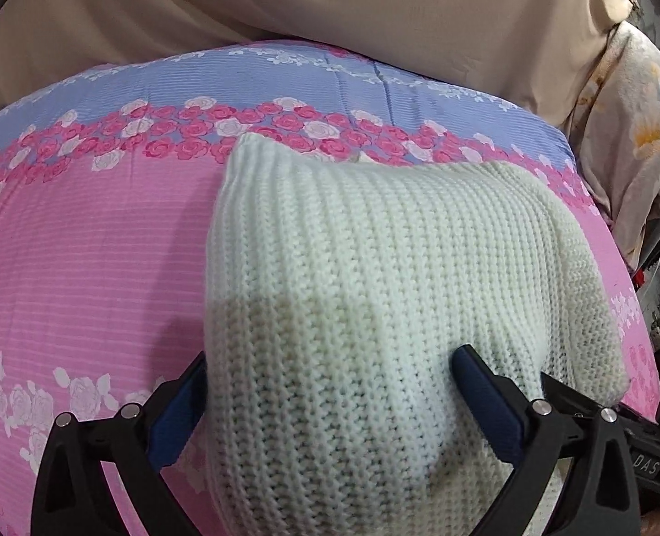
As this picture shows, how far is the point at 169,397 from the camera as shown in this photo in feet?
0.232

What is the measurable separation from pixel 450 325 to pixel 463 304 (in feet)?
0.039

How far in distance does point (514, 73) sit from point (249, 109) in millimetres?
549

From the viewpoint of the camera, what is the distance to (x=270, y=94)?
28.5cm

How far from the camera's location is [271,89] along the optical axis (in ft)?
0.953

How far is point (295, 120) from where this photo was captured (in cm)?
26.4

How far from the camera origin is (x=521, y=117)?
1.340 feet

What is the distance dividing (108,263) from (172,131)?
0.511ft

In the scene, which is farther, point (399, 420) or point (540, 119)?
point (540, 119)

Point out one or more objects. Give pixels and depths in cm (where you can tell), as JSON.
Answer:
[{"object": "beige curtain", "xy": [334, 11]}, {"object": "floral cloth", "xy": [631, 143]}, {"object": "cream knitted sweater", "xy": [379, 262], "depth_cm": 10.6}]

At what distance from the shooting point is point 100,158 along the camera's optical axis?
0.186 m

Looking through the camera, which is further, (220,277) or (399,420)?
(220,277)

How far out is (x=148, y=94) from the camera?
24.8 centimetres

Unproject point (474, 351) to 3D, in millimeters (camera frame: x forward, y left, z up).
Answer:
(95, -56, -32)

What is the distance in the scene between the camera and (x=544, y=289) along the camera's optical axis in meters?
0.125

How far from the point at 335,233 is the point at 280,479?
0.091 metres

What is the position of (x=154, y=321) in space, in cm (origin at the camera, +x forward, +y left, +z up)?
(13.3, 9.9, -2.9)
